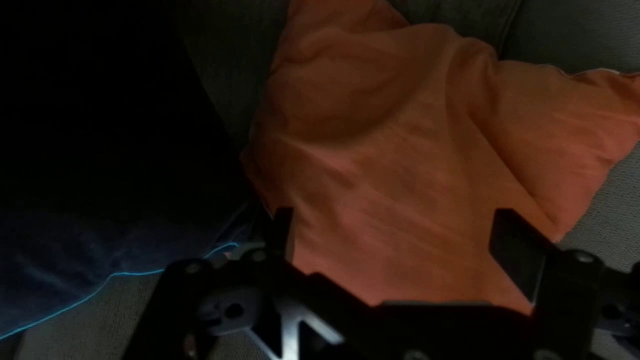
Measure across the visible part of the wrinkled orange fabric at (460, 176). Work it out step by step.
Physical span ≈ 33.4 cm
Edge pixels: (257, 116), (582, 213)
Apparent span = √((582 - 257)² + (213 - 116)²) = 339 px
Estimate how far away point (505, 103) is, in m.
0.335
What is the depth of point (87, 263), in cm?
26.9
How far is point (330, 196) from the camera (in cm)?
32.6
